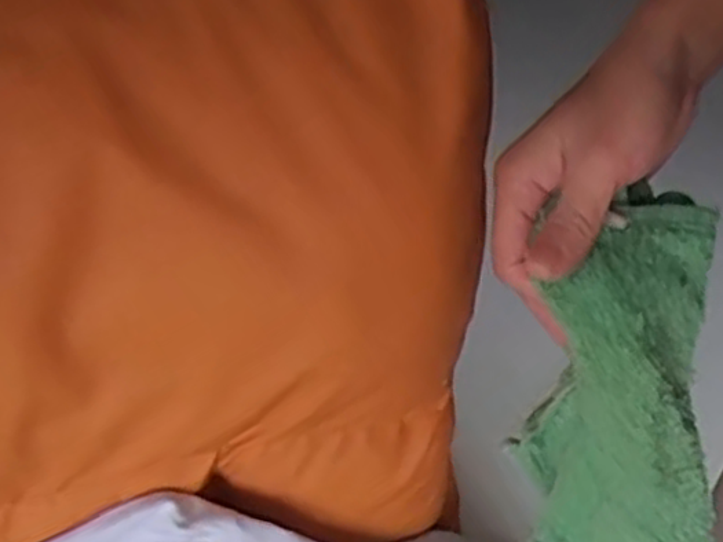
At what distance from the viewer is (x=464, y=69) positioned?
498 mm

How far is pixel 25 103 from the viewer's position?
453 millimetres

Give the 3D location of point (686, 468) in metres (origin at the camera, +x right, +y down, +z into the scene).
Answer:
(0.146, 0.089, 0.413)

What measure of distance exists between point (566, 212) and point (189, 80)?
20.5 centimetres

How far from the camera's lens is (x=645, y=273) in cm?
37.7

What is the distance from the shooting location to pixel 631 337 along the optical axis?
1.205 ft

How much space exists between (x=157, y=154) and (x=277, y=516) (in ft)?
0.91

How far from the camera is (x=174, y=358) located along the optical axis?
50.3cm

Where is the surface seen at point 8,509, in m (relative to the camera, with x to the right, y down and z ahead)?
(-0.200, 0.137, 0.552)

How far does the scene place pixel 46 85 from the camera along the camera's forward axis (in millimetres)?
456

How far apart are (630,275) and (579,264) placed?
21 millimetres

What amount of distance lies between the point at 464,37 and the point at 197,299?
7.61 inches

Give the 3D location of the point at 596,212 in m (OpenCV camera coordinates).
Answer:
(0.095, -0.024, 0.375)

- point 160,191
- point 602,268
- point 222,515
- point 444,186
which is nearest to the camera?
point 602,268

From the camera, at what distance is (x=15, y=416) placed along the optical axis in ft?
1.66

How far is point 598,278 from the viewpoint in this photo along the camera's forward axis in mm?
373

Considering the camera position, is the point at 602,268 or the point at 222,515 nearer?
the point at 602,268

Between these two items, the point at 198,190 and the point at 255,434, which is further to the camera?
the point at 255,434

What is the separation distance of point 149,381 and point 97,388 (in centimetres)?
2.7

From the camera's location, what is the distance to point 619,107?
369 millimetres

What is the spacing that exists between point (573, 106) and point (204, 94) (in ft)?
0.62

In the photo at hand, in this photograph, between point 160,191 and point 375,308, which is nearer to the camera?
point 160,191

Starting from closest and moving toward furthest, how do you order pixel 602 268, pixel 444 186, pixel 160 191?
pixel 602 268
pixel 160 191
pixel 444 186
